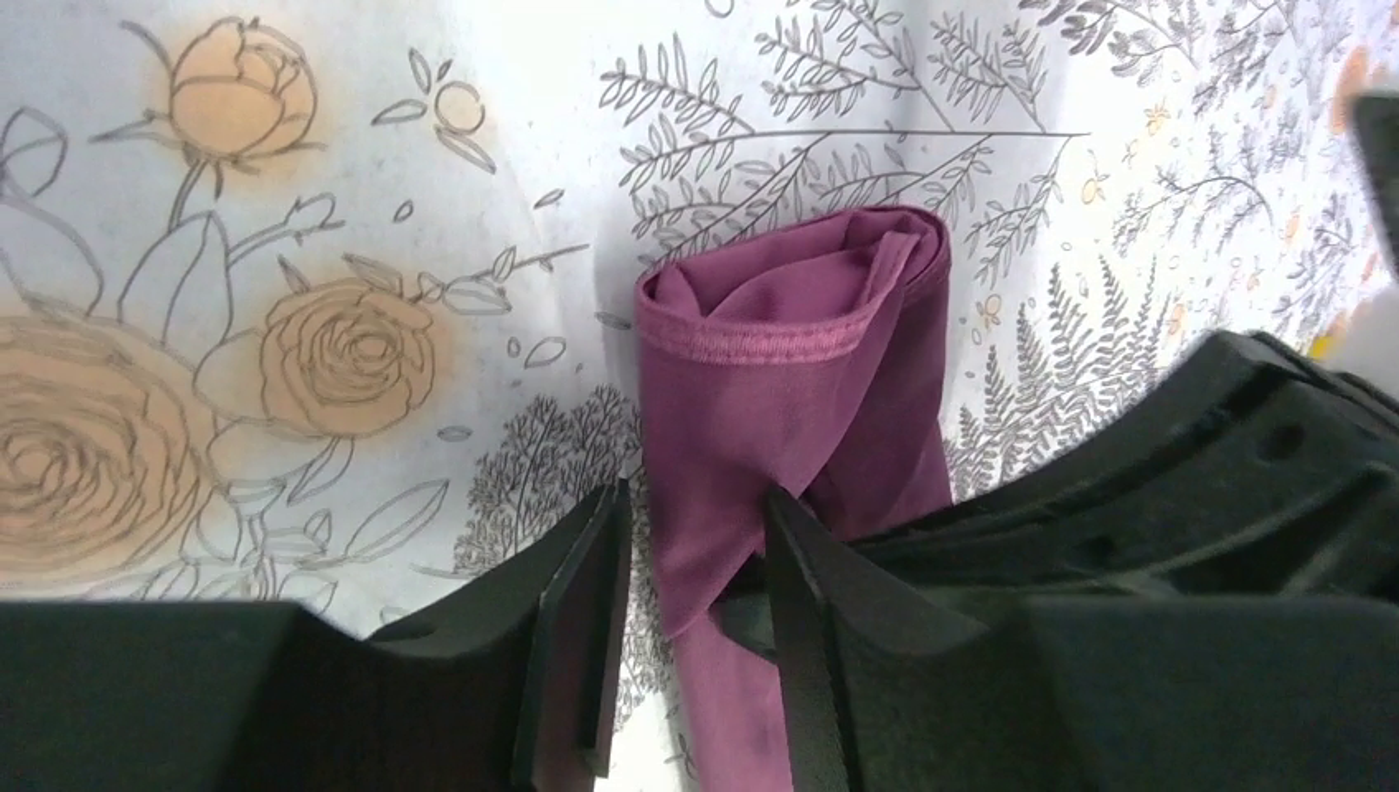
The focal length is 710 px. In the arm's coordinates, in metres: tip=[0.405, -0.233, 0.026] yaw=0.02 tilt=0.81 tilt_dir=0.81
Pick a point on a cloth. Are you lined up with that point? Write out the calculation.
Cloth: pixel (832, 380)
Where the gripper would land if lowered straight down: (692, 492)
Gap right in the image ≈ 0.018 m
Gap up in the image ≈ 0.027 m
Image right, in the arm's axes = (cos(yaw), sin(yaw)) = (cos(0.02), sin(0.02)) = (1.000, 0.020)
Image up, in the arm's axes = (-sin(yaw), cos(yaw)) = (-0.020, 1.000)
Move = gap right × image right + gap up × image up = 0.018 × (1.000, 0.020) + 0.027 × (-0.020, 1.000) = (0.017, 0.027) m
New position = tip + move = (0.405, -0.233) + (0.017, 0.027) = (0.422, -0.206) m
Distance to move = √(0.017² + 0.027²) = 0.032 m
Lined up (within 0.02 m)? 0.032 ≥ 0.02, so no
